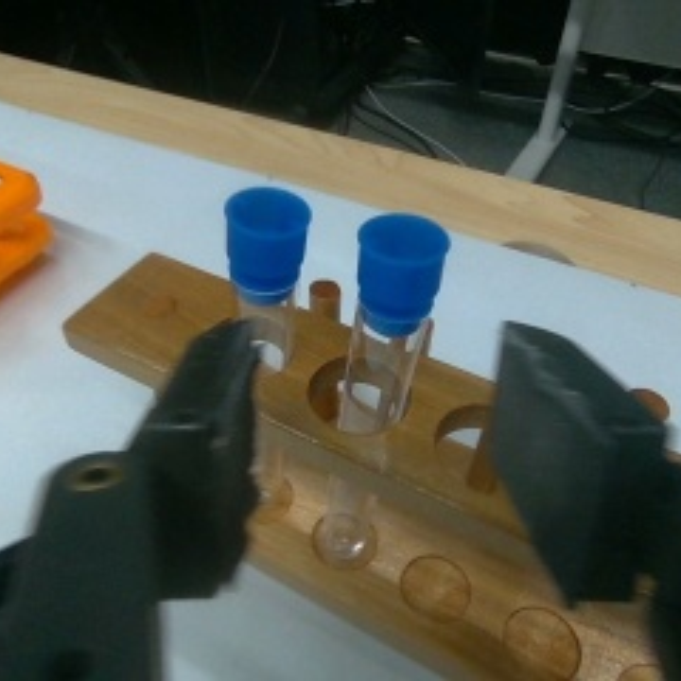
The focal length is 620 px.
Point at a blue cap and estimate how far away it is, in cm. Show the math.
Location: (268, 214)
Endpoints: (268, 188), (268, 302)
Apparent span = 302 - 188 = 114 px
True span ~ 2.2 cm
Depth = focal length * true span / apparent span = 620 * 2.2 / 114 = 12.0 cm
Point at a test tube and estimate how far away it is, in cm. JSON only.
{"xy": [404, 239], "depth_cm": 11.0}
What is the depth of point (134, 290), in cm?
16.2
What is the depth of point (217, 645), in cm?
18.0
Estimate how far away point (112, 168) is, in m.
0.370
